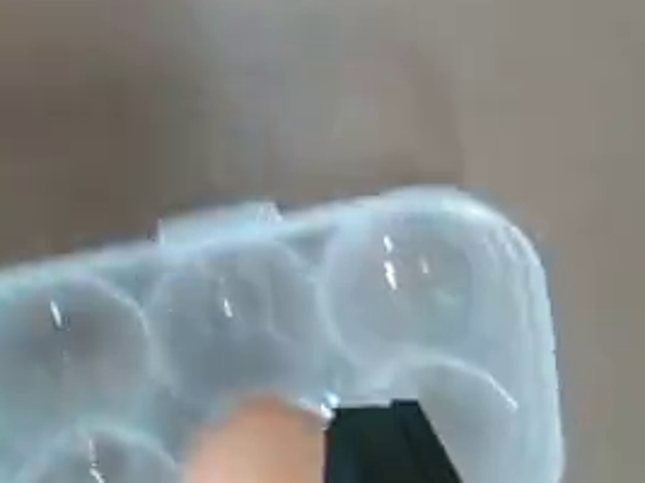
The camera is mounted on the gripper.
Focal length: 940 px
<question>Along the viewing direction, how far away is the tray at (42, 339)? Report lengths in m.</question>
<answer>0.258 meters</answer>
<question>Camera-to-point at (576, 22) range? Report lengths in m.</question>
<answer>0.273 meters</answer>
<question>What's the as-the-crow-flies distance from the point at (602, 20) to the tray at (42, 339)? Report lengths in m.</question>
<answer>0.183 meters</answer>
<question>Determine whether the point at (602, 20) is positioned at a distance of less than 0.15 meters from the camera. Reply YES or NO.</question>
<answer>NO</answer>
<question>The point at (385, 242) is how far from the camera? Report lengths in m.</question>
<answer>0.269 meters</answer>
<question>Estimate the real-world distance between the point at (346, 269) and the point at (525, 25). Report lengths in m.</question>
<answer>0.086 meters</answer>
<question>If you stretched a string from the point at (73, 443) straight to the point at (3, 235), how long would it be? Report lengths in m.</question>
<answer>0.062 meters</answer>
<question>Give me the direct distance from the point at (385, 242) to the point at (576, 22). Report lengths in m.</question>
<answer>0.083 meters</answer>
